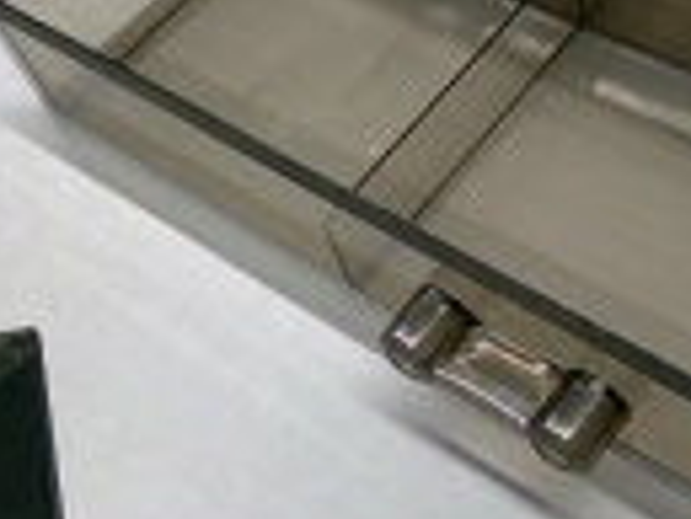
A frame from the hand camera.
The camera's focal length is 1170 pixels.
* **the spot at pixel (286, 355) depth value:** 7 inches.
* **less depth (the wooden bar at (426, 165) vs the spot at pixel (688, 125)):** No wooden bar visible.
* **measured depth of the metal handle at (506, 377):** 6 inches.
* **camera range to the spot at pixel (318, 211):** 7 inches.
